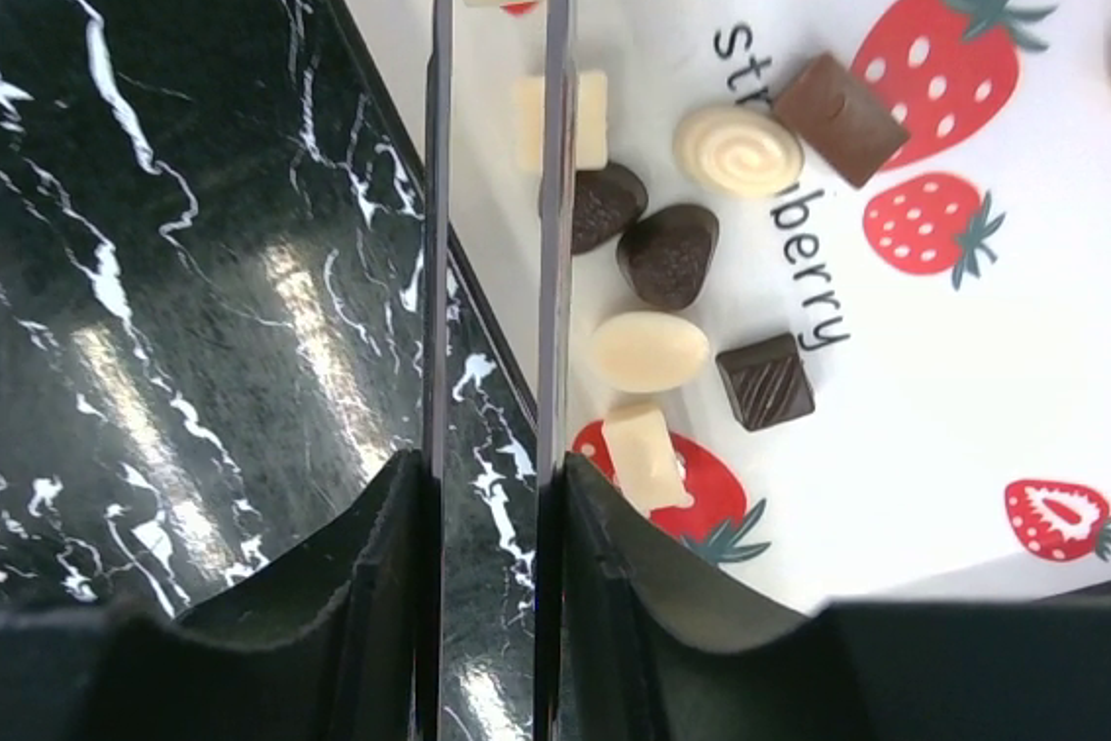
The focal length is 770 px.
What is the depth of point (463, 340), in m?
0.27
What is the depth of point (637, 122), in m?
0.23
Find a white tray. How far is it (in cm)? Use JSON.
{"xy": [955, 396], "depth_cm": 25.9}
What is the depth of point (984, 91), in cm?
22.3
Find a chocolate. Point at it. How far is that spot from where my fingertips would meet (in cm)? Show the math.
Where the fingertips would meet: pixel (490, 467), depth ≈ 14.9 cm
Chocolate: pixel (829, 104), depth ≈ 21.6 cm
Forward = object depth - fingertip depth = 21.6 - 14.9 = 6.7 cm
Right of the fingertips ≈ 9.6 cm
Down from the fingertips ≈ -9.4 cm
Total distance = √(forward² + right² + down²) = √(6.7² + 9.6² + (-9.4)²) = 15.0 cm
